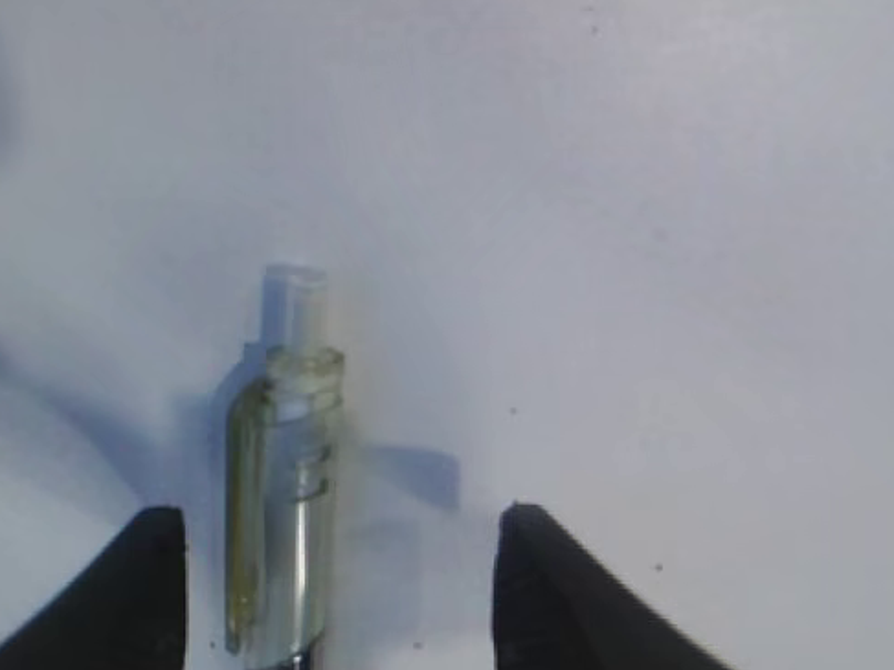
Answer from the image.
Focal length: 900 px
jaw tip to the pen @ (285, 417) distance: 0.9 in
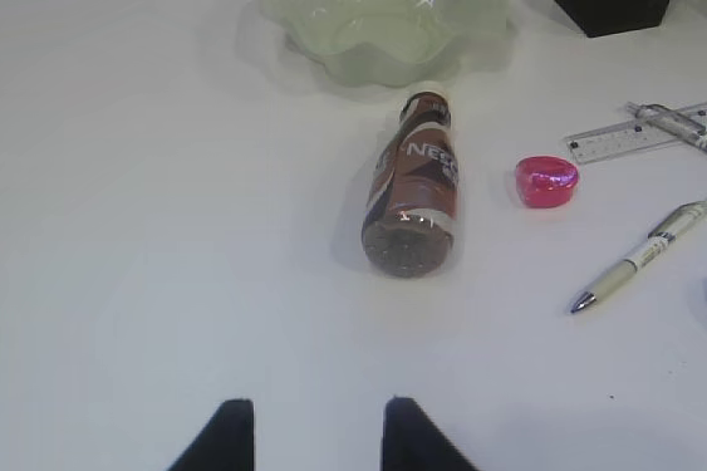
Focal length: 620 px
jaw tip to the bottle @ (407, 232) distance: 10.6 in
